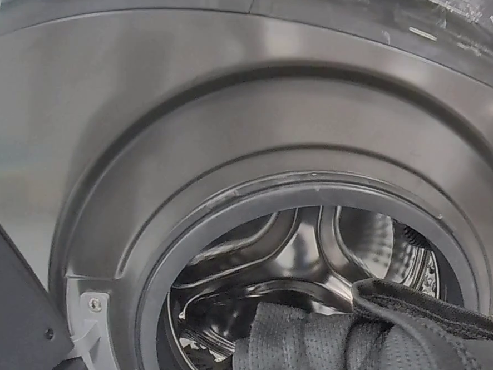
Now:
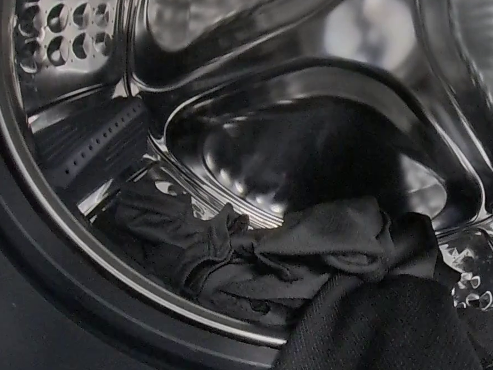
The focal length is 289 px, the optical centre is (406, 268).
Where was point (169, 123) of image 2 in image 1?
[187, 305]
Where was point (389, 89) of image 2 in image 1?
[311, 279]
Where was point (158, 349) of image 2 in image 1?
out of view
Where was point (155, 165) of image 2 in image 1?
[182, 332]
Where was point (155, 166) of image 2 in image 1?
[182, 332]
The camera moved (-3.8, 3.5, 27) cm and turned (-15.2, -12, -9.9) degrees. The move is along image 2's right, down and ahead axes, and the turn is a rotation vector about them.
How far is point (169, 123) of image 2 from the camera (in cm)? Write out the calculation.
Same point in image 1: (187, 305)
Lens distortion: too large to triangulate
Estimated depth ≈ 22.8 cm
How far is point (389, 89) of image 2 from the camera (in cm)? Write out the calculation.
Same point in image 1: (311, 279)
Lens distortion: too large to triangulate
Estimated depth ≈ 25.1 cm
